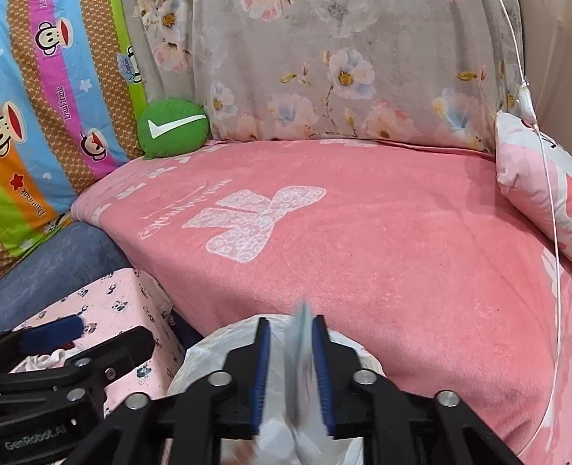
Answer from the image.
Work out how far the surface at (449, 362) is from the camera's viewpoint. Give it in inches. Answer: 9.0 in
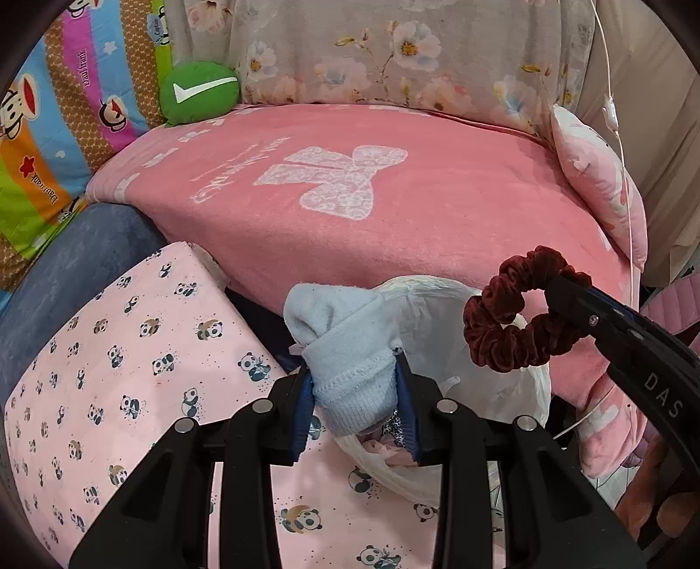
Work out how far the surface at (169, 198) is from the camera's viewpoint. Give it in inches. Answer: 16.2 in
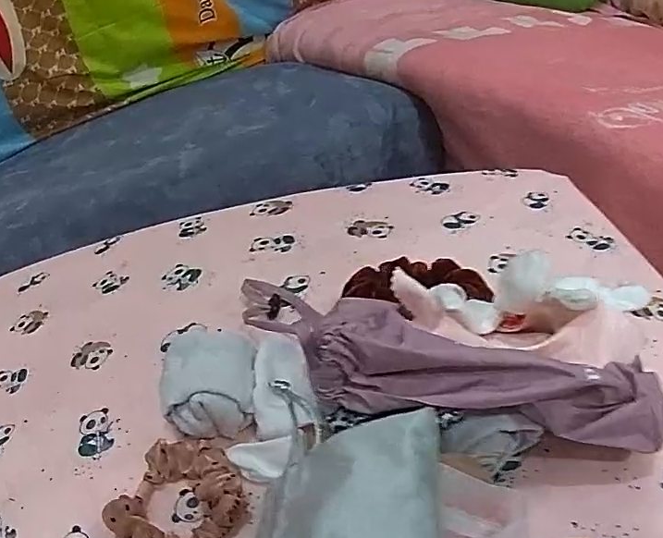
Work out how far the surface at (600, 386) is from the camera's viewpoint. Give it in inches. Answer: 8.1 in
